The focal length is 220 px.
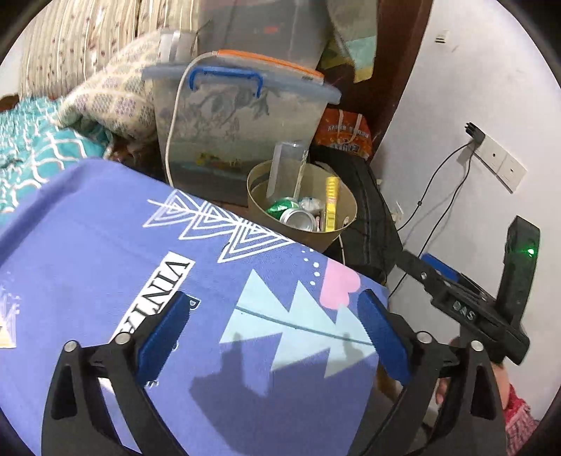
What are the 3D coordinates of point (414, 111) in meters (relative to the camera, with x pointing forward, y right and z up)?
(0.749, 0.677, 0.605)

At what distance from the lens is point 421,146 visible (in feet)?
2.379

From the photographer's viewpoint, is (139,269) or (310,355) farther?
(139,269)

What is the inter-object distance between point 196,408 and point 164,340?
111mm

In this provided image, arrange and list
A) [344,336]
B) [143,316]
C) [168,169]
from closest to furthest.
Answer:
[143,316] < [344,336] < [168,169]

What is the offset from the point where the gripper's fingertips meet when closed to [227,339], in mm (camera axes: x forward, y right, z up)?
(49, -44, -61)

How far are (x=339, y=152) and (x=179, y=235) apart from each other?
2.951 feet

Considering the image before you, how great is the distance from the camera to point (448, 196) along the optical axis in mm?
575

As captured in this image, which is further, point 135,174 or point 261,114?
point 261,114

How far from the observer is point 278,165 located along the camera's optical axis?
0.401 metres

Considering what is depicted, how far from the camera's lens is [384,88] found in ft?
2.776

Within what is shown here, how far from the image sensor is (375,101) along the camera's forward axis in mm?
919

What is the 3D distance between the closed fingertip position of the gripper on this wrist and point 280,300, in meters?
0.092

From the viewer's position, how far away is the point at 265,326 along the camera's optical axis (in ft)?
0.640

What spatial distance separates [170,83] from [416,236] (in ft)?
3.148

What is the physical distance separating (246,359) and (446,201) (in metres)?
0.799

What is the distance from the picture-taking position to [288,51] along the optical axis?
0.352 metres

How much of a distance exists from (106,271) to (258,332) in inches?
7.46

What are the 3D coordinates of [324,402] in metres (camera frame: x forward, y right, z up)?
(0.149, 0.045, -0.153)

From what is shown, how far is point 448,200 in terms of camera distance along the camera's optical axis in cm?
57.5

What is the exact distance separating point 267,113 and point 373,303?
1.417 ft

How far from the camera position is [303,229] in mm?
318

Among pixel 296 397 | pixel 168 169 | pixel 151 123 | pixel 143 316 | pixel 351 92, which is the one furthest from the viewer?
pixel 351 92

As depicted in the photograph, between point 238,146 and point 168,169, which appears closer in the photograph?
point 168,169

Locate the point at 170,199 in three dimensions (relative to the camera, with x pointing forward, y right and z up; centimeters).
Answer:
(29.4, -15.7, 5.5)

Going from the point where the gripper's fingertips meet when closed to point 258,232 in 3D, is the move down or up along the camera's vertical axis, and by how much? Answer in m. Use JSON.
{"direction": "up", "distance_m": 0.039}

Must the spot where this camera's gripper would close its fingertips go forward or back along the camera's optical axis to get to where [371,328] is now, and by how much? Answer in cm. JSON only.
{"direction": "back", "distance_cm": 3.7}
